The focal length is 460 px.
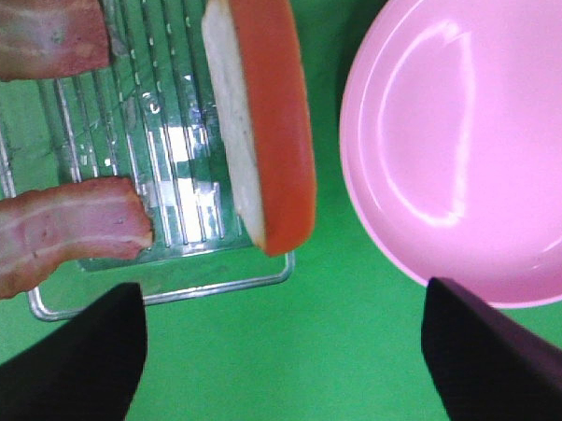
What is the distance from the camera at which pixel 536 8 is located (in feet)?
0.852

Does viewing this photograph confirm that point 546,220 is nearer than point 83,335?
No

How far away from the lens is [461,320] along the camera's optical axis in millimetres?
100

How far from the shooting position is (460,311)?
100 mm

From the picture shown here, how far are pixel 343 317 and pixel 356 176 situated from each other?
9.8 cm

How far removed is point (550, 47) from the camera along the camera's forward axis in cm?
26.8

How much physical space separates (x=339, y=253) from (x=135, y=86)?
0.158 meters

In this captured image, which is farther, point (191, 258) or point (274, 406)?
point (274, 406)

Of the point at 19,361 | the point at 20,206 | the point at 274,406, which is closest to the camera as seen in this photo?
the point at 19,361

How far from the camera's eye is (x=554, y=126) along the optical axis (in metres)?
0.279

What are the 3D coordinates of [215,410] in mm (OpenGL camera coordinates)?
(-43, -131, -310)

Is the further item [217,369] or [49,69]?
[217,369]

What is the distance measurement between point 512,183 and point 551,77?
66 millimetres

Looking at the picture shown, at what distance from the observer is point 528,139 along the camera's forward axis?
0.280m

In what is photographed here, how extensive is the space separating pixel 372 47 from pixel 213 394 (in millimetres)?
235

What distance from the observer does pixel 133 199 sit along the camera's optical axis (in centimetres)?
27.1

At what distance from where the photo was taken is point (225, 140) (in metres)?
0.251

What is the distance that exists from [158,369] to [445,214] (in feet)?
0.677

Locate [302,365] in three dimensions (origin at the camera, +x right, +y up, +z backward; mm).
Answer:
(14, -102, -308)

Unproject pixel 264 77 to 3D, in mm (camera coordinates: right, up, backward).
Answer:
(-5, 39, -134)

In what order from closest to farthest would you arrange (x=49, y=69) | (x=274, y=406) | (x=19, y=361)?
(x=19, y=361) → (x=49, y=69) → (x=274, y=406)

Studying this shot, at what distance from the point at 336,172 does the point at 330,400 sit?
0.154 meters

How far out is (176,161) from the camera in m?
0.271
